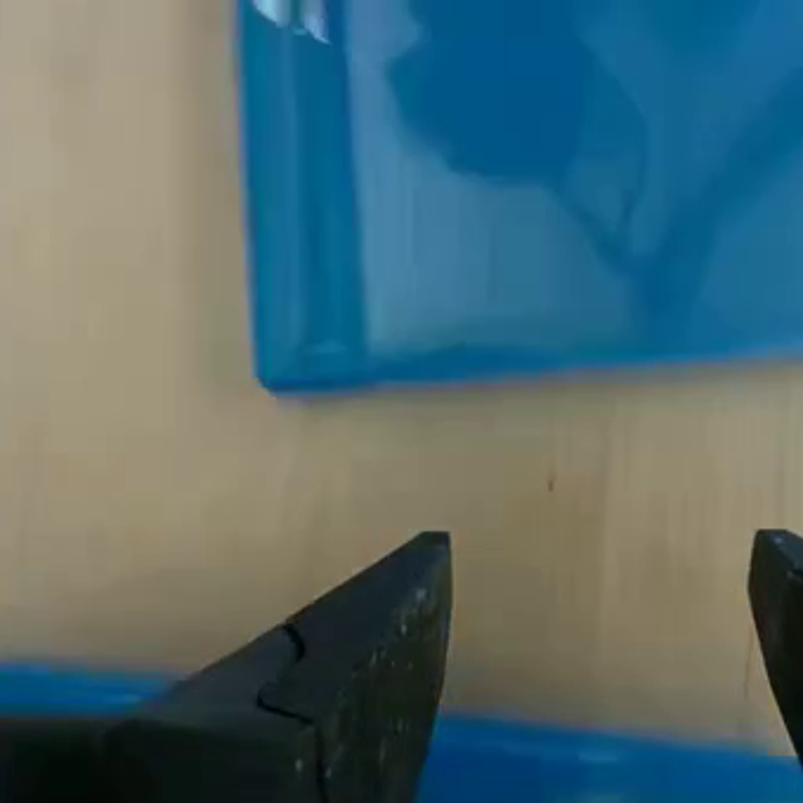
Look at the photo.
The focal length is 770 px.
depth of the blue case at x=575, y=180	13.3 cm
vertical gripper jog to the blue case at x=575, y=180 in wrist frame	Up: 5.1 cm
